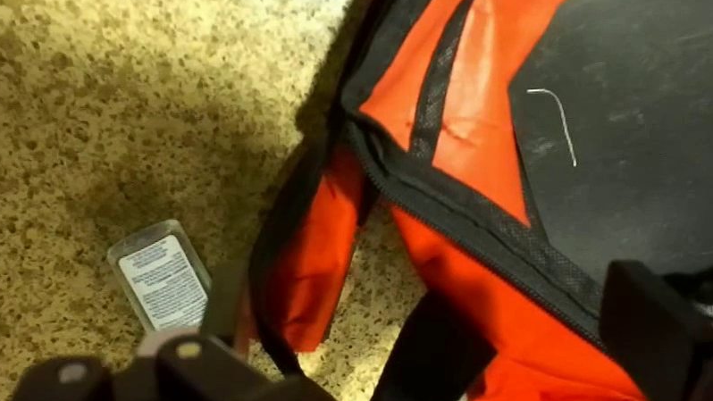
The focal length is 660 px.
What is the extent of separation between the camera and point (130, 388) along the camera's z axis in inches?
4.28

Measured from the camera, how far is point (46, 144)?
0.294 metres

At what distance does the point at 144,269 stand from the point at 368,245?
11.1 centimetres

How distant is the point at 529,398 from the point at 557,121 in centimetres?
13.2

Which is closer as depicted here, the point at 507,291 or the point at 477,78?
the point at 507,291

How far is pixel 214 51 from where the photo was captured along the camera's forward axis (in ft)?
0.976

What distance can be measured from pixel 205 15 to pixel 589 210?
0.696 feet

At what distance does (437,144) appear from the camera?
27.7 cm

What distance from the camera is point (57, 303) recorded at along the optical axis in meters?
0.312

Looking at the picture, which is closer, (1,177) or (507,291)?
(507,291)

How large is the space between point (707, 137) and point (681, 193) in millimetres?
30

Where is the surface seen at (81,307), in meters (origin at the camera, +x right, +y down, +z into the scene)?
(-0.137, 0.053, 0.315)

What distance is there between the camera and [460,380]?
24.8cm

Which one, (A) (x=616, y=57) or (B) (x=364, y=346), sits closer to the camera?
(A) (x=616, y=57)

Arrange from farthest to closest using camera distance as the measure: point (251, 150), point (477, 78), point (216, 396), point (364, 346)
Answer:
1. point (364, 346)
2. point (251, 150)
3. point (477, 78)
4. point (216, 396)

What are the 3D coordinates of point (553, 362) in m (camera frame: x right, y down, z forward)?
(0.075, 0.062, 0.254)

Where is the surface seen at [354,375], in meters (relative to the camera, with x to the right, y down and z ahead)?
(-0.002, 0.094, 0.350)

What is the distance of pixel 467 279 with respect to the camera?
259 mm

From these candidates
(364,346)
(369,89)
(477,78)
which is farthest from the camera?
(364,346)

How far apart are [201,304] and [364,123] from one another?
120 mm

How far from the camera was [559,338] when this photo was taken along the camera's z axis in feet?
0.828

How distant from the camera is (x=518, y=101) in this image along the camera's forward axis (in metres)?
0.321
